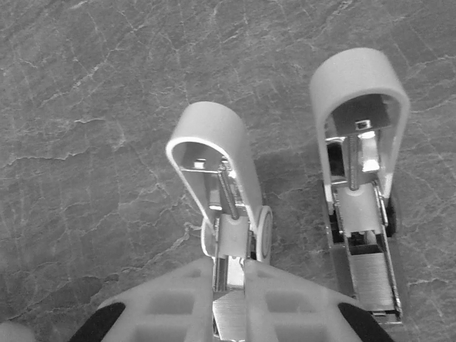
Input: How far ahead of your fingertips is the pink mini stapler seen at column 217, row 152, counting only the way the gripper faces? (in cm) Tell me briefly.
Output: Approximately 0.9 cm.
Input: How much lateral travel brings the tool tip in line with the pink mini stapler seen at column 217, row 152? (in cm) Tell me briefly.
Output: Looks like 0.4 cm to the left.
